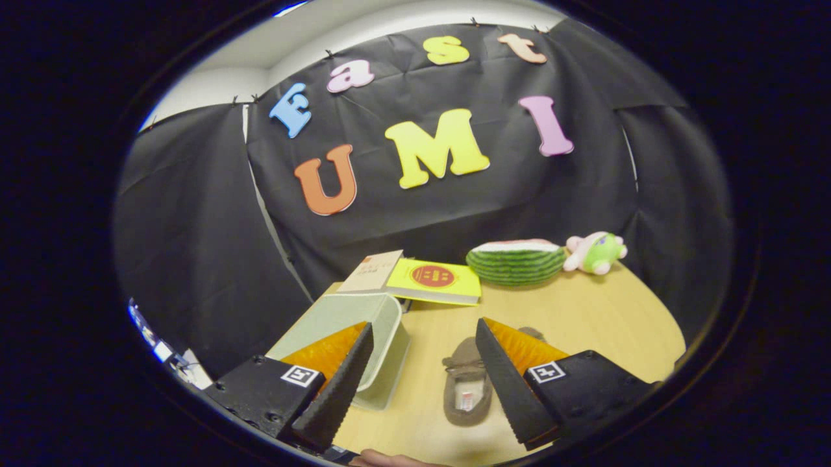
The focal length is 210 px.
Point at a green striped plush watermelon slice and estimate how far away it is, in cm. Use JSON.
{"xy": [515, 263], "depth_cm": 49.3}
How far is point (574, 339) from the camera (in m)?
0.278
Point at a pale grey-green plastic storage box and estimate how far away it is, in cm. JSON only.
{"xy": [339, 310], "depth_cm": 44.8}
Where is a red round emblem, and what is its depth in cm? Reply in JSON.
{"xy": [434, 276], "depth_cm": 60.9}
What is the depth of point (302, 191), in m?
0.897
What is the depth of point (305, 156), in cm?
83.1
